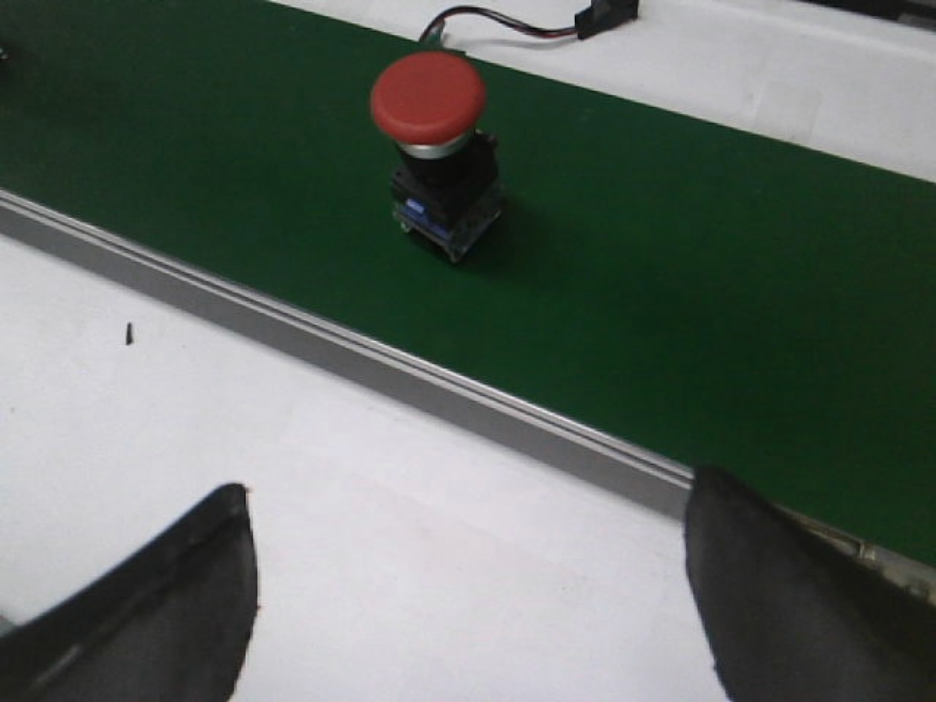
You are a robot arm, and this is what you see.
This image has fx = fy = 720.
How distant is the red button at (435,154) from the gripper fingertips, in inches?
6.0 in
